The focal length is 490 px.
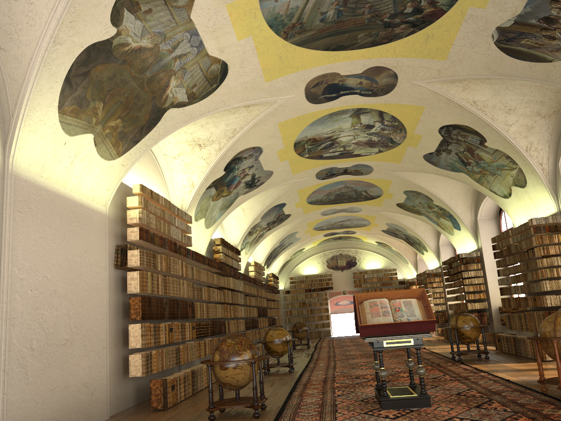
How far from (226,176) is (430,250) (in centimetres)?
1796

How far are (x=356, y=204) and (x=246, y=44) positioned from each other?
58.1 feet

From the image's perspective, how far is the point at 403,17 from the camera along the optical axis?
988cm

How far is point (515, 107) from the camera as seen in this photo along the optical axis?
1290 centimetres

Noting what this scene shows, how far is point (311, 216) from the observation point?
2800 cm

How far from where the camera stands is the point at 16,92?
278 inches

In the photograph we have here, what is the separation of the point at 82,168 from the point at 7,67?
7.67ft

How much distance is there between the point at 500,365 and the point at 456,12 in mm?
8794

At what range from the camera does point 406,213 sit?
85.8 ft

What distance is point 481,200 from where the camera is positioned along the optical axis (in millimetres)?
20534

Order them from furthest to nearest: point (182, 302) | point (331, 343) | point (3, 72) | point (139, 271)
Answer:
1. point (331, 343)
2. point (182, 302)
3. point (139, 271)
4. point (3, 72)

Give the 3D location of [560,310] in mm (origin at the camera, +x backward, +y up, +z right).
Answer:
(-8438, -1568, 4868)

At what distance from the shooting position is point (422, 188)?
2108 cm

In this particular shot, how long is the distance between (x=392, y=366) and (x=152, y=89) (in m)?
10.1

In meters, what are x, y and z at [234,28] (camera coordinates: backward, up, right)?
(-9.26, 3.65, -0.88)

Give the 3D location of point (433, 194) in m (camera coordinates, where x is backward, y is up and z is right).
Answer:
(-21.23, 1.11, 6.67)

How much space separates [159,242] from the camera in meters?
11.6

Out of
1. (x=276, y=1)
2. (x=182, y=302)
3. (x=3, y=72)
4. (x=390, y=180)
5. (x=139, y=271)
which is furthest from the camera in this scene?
(x=390, y=180)

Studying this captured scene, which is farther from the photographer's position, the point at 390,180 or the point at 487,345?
the point at 390,180

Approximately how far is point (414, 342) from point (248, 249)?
1715cm

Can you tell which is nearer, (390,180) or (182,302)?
(182,302)

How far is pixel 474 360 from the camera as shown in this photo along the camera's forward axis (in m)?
14.4

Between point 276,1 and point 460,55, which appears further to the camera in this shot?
point 460,55
